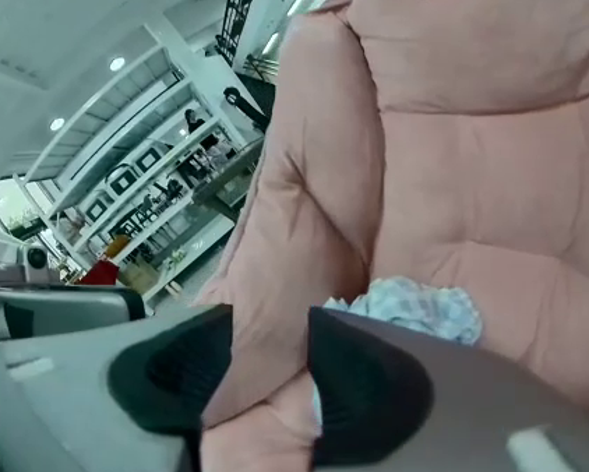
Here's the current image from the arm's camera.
What's the camera's distance to the point at (292, 67)? Answer in a sentence.

The distance from the camera to the point at (292, 67) comes out to 272 mm.

How far away does the point at (200, 245) sit from the point where this was shot? Answer in a sentence.

The camera is separated from the point at (200, 245) by 2150 mm.

Calculate the distance from the point at (242, 98) to the point at (200, 245). Answer in a sentence.

The point at (200, 245) lies at a distance from the point at (242, 98) of about 1673 mm.

Of the point at (323, 300) and the point at (210, 284), which sits deeper in the scene? Answer in a sentence.

Between the point at (323, 300) and the point at (210, 284), the greater distance from the camera belongs to the point at (210, 284).

Seen from the camera, which is farther off, the point at (242, 98) or the point at (286, 266)? Answer in a sentence.

Between the point at (242, 98) and the point at (286, 266), the more distant from the lens is the point at (242, 98).

